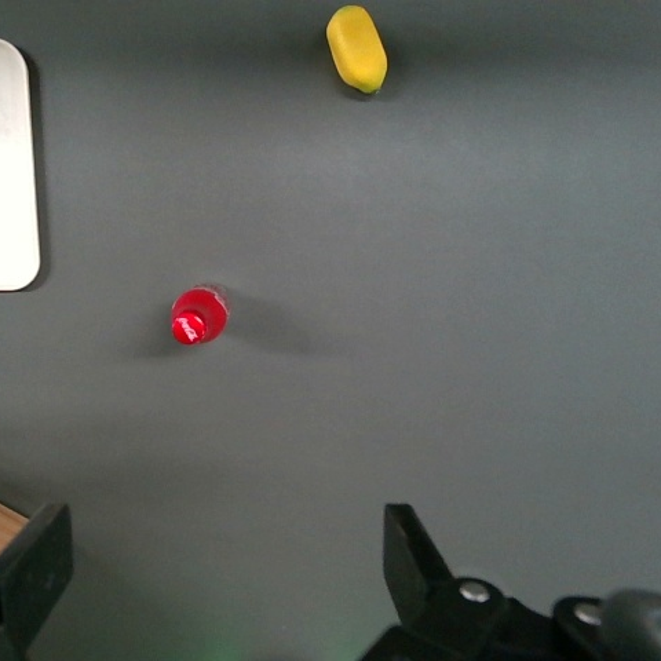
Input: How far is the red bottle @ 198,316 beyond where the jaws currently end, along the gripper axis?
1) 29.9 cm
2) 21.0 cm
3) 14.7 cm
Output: 1
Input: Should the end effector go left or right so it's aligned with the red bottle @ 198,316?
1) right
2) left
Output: 2
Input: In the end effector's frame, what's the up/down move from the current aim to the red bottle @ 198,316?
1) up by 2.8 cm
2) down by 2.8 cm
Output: 1
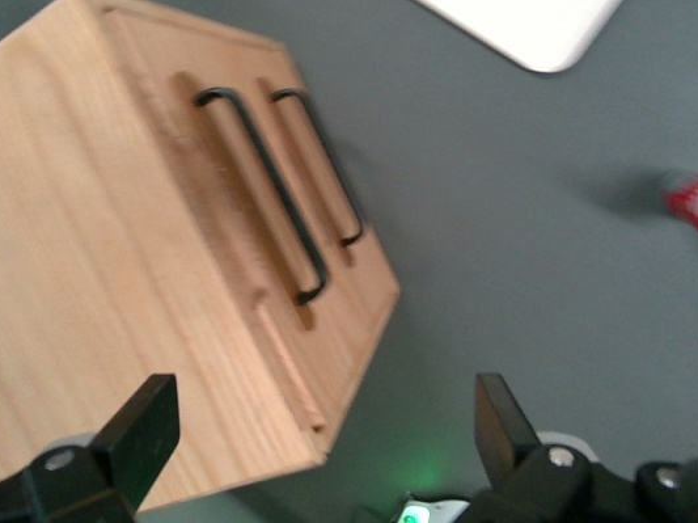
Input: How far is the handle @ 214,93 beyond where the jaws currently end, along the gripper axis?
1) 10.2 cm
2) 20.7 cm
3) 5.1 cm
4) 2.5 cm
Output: 2
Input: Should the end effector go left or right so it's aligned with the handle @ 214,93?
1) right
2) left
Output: 2
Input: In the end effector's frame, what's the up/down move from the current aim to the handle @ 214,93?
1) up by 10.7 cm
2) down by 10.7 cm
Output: 1
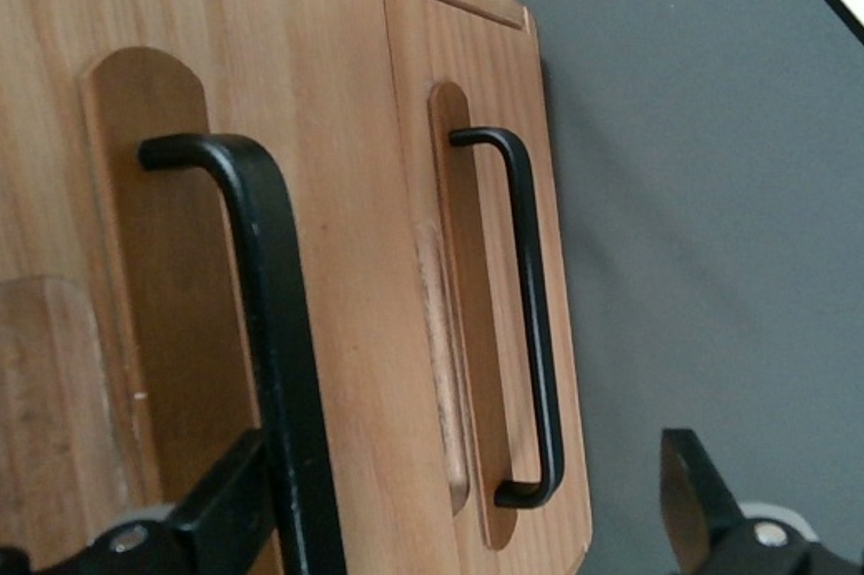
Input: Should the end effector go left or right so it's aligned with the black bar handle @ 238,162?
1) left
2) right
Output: 1
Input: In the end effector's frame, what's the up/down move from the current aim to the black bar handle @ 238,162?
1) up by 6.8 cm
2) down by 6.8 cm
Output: 1
